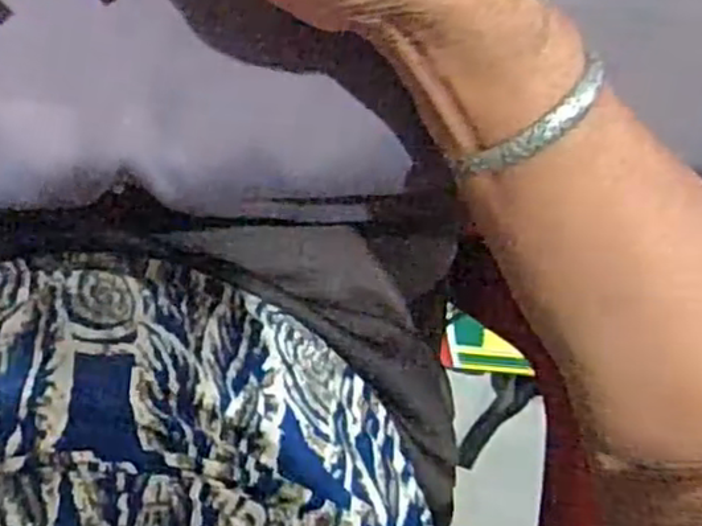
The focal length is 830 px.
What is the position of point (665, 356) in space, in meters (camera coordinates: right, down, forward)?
(0.100, 0.029, 0.301)

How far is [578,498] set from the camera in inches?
14.77

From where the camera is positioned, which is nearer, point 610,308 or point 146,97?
point 146,97

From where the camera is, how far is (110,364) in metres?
0.29

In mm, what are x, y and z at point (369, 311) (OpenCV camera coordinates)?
(6, 22, 410)

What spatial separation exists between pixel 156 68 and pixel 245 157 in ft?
0.15

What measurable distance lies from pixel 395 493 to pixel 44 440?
14.6 cm

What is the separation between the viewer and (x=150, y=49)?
10.34 inches

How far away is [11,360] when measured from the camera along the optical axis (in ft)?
0.92

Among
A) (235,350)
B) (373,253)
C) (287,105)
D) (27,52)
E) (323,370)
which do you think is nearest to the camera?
(27,52)

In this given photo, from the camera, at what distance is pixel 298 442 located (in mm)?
314

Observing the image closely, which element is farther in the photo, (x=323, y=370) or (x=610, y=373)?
(x=323, y=370)

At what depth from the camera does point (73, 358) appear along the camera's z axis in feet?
0.93

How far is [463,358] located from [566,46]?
566mm

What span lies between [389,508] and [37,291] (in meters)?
0.16

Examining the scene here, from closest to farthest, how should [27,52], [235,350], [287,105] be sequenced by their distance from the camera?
[27,52] → [287,105] → [235,350]

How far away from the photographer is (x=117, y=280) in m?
0.32

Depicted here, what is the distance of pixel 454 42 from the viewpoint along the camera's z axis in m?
0.24

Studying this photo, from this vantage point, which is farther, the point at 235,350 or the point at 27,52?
the point at 235,350

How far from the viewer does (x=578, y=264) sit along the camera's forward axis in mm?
288

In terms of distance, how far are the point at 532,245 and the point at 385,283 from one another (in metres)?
0.13

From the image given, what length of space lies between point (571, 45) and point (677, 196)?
66mm

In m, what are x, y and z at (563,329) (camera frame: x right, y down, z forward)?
(0.070, 0.022, 0.308)
